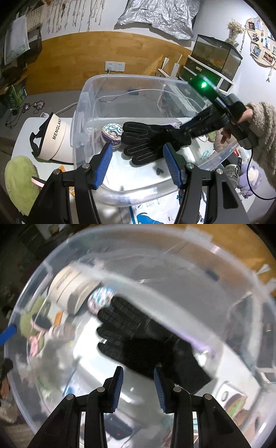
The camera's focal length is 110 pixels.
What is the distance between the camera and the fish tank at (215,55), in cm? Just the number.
39.7
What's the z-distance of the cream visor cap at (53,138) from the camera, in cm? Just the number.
21.6
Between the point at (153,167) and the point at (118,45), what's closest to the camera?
point at (153,167)
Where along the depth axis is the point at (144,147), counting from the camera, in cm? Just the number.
28.3
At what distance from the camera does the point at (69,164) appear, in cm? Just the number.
25.2
